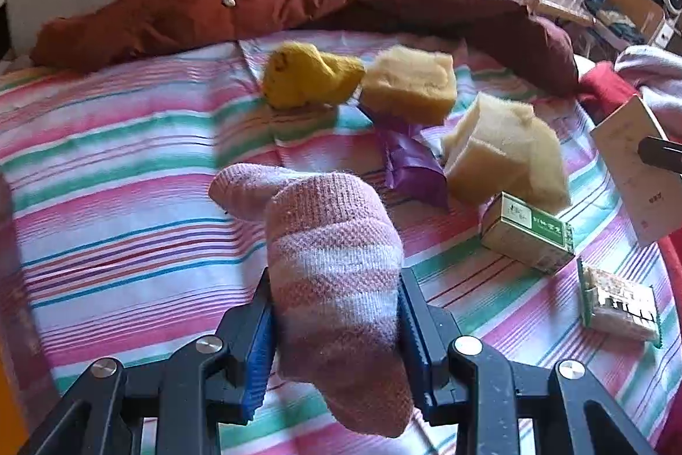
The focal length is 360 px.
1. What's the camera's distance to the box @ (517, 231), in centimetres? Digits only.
22.0
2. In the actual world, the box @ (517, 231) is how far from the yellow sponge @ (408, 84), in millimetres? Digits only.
131
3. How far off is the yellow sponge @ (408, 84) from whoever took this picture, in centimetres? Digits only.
25.3
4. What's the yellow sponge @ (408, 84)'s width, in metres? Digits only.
0.070
